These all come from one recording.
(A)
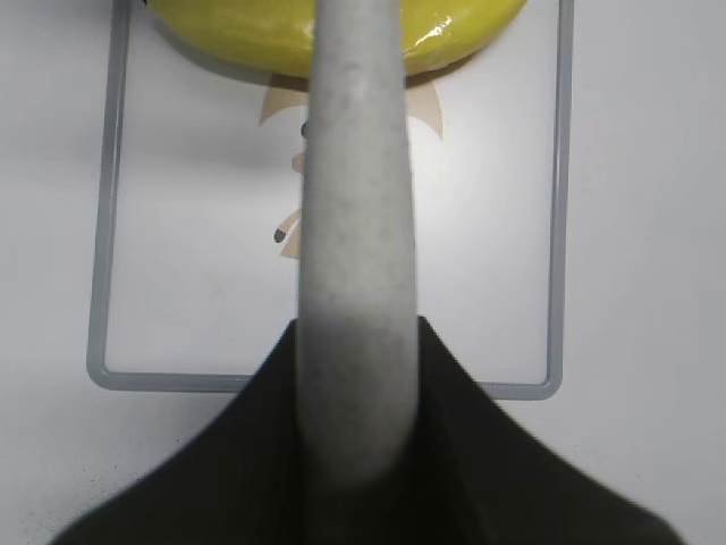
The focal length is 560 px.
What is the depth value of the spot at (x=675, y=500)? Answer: 27.5 centimeters
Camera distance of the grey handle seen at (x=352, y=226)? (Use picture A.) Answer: 8.7 centimeters
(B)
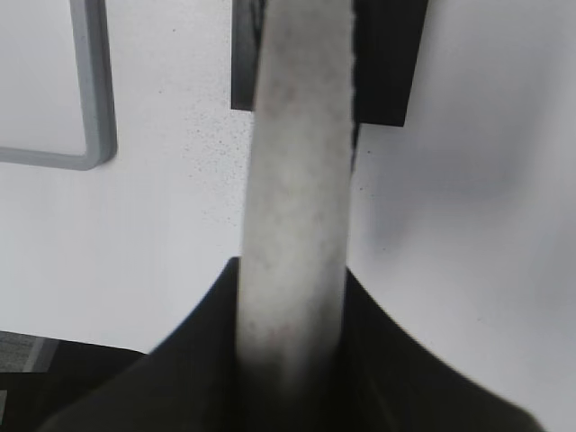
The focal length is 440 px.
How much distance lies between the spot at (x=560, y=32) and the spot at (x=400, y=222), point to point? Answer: 10.2 centimeters
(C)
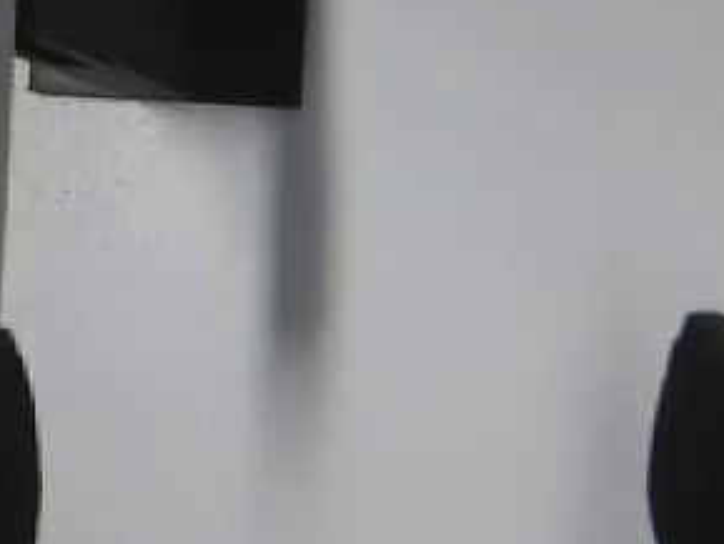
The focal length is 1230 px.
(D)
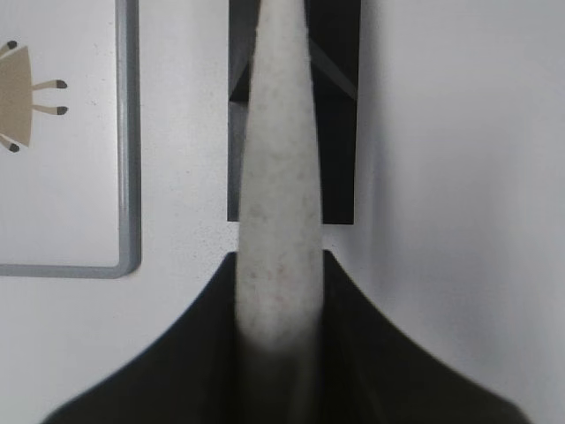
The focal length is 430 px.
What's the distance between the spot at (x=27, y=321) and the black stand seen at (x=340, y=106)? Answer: 24.1 centimeters
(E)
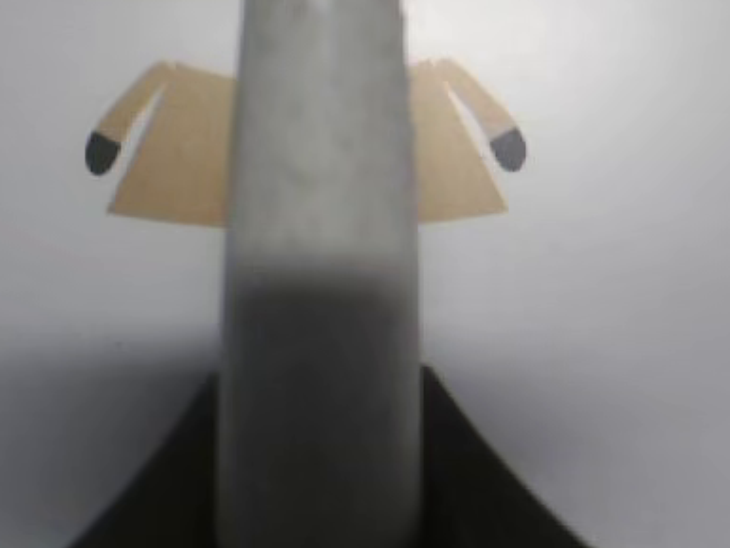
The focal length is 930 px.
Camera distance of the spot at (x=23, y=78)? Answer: 14.1 centimeters
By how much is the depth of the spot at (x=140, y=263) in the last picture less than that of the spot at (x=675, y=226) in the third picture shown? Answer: 18.8 centimeters
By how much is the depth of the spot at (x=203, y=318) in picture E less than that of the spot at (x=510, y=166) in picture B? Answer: 5.9 centimeters
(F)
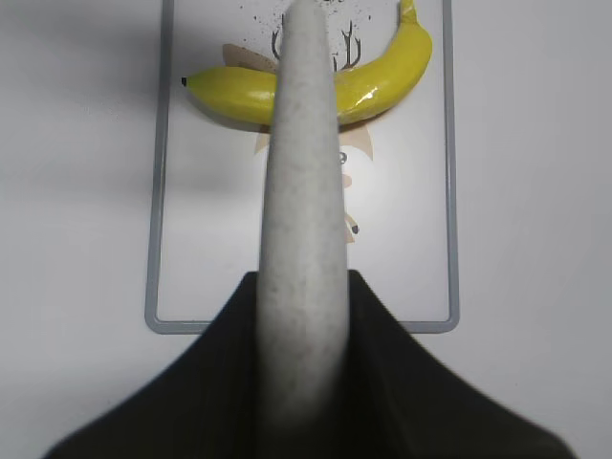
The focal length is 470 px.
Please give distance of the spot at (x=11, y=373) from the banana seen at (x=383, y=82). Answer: 31.1 centimeters
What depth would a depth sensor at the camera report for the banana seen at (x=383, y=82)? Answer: 32.1 centimeters
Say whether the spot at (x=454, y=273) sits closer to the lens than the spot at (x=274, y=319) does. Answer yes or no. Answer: no
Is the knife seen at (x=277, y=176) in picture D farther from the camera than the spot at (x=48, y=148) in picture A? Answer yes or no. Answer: no
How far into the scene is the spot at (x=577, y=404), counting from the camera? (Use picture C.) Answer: 33.3 centimeters
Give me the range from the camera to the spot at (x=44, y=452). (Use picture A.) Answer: 25.3 centimeters
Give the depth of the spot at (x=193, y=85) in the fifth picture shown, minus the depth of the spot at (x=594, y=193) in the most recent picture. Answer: -22.3 centimeters
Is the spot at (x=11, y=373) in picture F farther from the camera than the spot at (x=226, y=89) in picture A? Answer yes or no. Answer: yes
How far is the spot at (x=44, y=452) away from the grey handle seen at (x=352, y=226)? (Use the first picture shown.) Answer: 23.8 centimeters
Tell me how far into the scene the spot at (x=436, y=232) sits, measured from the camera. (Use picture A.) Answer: 26.4 centimeters
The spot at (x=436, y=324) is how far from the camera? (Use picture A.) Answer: 26.3 centimeters
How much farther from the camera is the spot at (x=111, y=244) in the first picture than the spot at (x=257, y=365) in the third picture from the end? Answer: 16.5 centimeters
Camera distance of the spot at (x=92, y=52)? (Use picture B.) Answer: 19.1 centimeters
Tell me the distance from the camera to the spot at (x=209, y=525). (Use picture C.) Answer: 34.6 centimeters
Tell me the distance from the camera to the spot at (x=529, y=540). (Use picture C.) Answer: 33.6 centimeters
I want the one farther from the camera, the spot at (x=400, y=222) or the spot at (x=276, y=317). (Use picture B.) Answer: the spot at (x=400, y=222)
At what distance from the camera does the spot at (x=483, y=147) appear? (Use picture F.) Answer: 35.8 centimeters
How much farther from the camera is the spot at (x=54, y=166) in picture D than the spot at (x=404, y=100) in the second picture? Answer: 7.7 centimeters
